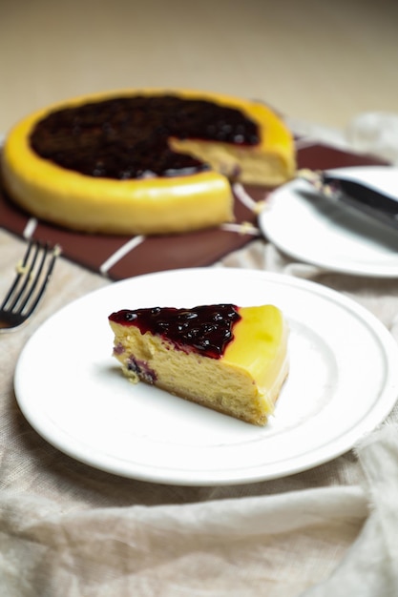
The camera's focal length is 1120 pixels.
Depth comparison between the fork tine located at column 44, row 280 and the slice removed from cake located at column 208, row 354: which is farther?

The fork tine is the farther one.

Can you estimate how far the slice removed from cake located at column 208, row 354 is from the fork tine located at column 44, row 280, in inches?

About 6.5 in, straight-line.

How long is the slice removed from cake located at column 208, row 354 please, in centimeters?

8.6 cm.

